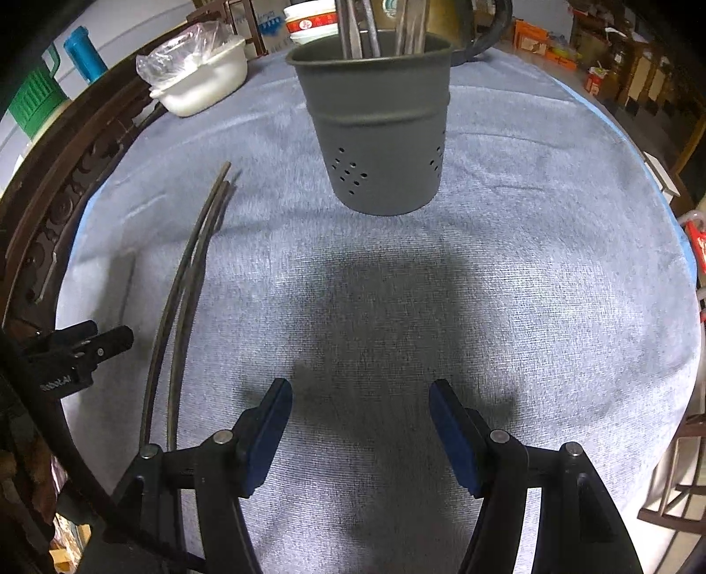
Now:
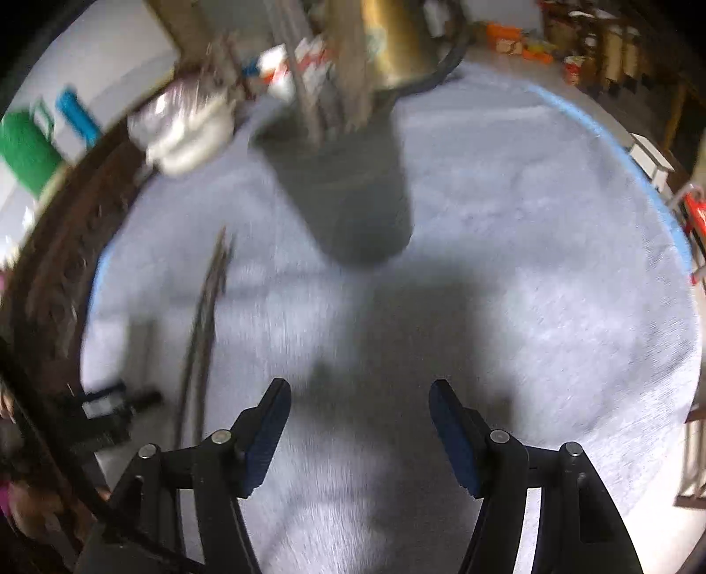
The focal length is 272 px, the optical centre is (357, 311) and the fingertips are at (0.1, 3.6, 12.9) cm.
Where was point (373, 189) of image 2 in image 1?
[414, 130]
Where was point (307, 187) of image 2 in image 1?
[337, 115]
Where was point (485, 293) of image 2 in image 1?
[512, 260]
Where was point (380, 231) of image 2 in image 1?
[413, 175]
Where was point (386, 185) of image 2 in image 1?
[431, 127]
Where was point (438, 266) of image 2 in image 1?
[467, 223]
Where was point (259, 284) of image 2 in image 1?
[262, 221]
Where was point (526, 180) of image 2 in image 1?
[551, 162]
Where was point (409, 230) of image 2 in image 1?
[437, 185]
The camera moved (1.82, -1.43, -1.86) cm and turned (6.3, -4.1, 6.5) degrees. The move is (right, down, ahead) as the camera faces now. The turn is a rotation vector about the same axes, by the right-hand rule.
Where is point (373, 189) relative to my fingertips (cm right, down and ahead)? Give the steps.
Same point in image 1: (414, 130)
Lens distortion: too large to triangulate
Depth by eye ≈ 12.6 cm
Right of the camera ≈ 0.8 cm
Down from the camera ≈ -6.1 cm
From the fingertips = (right, down, depth) − fingertips = (0.8, -6.1, 12.6) − (0.1, 3.6, 12.9) = (0.7, -9.7, -0.3) cm
Would closing now pinch that exact spot? no
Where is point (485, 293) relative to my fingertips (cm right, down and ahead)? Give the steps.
Same point in image 1: (512, 260)
Lens distortion: too large to triangulate
Depth by eye ≈ 15.3 cm
Right of the camera ≈ 7.8 cm
Down from the camera ≈ -1.1 cm
From the fingertips = (right, down, depth) − fingertips = (7.8, -1.1, 15.3) − (0.1, 3.6, 12.9) = (7.7, -4.7, 2.4) cm
Would closing now pinch that exact spot? no
